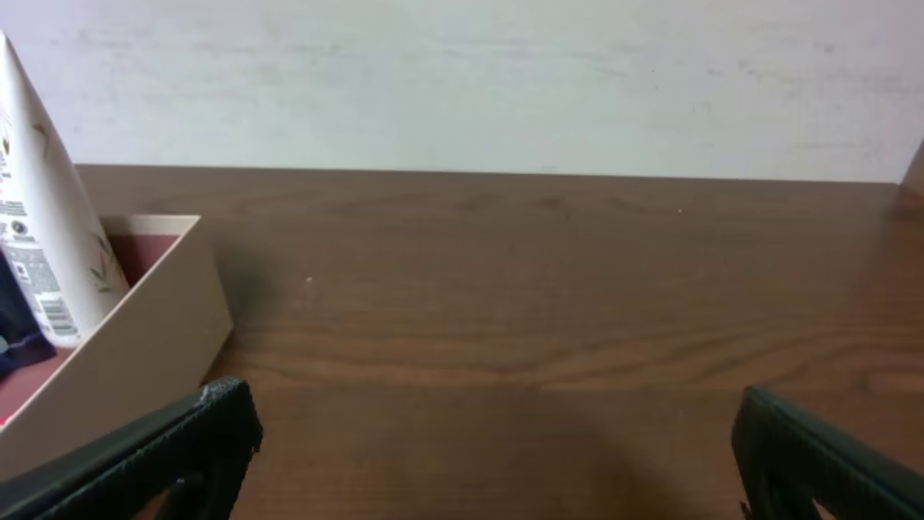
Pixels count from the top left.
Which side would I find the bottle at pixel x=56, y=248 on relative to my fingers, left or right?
Relative to my fingers, the bottle at pixel x=56, y=248 is on my left.
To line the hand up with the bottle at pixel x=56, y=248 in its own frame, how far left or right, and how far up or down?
Aligning the claw with the bottle at pixel x=56, y=248 in the gripper's own frame takes 0.236 meters left and 0.044 meters down.
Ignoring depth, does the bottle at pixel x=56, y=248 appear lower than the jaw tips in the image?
No.
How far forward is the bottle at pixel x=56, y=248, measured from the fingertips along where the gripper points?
In the pointing direction, the distance still to close between the jaws and the bottle at pixel x=56, y=248 is 0.170 meters.
